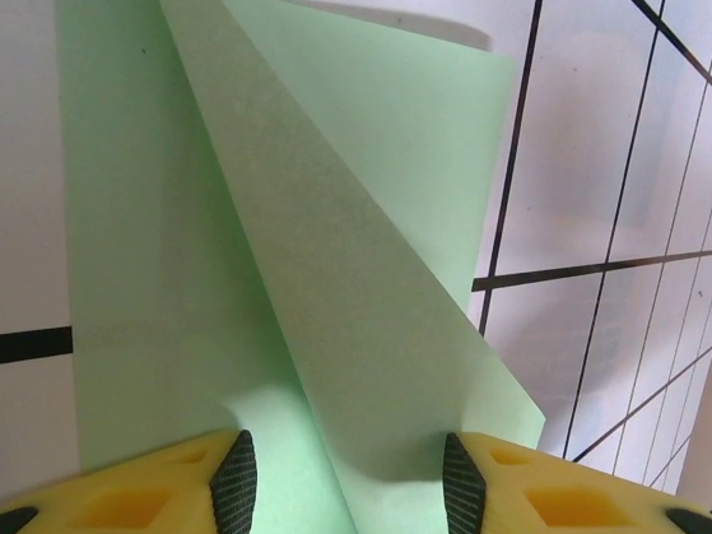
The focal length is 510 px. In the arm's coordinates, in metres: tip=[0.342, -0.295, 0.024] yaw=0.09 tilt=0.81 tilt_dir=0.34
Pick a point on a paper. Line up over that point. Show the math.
Paper: pixel (181, 351)
Spot straight below the gripper: (322, 437)
Offset right in the image ≈ -0.023 m
Offset up in the image ≈ 0.023 m
Image right, in the arm's axes = (cos(yaw), sin(yaw)) = (cos(0.09), sin(0.09)) = (0.996, 0.090)
Image up, in the arm's axes = (-sin(yaw), cos(yaw)) = (-0.090, 0.996)
Move = offset right × image right + offset up × image up = -0.023 × (0.996, 0.090) + 0.023 × (-0.090, 0.996) = (-0.025, 0.021) m
New position = tip + move = (0.342, -0.295) + (-0.025, 0.021) = (0.317, -0.274) m
Length of the move = √((-0.025)² + 0.021²) = 0.033 m
Already lined up (within 0.02 m)? 0.033 ≥ 0.02, so no
